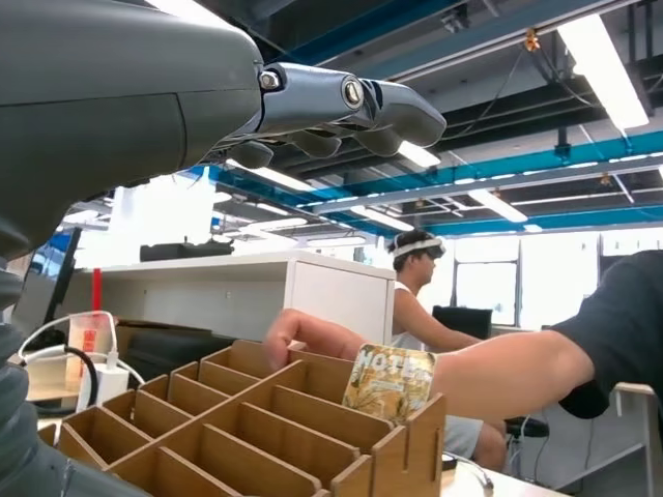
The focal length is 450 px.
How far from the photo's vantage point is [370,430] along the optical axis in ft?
0.729

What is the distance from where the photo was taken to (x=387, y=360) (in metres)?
0.254

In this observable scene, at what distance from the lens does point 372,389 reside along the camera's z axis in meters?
0.251

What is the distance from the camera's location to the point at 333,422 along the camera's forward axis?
0.239 meters

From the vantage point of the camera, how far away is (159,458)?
8.79 inches

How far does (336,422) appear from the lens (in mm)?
238
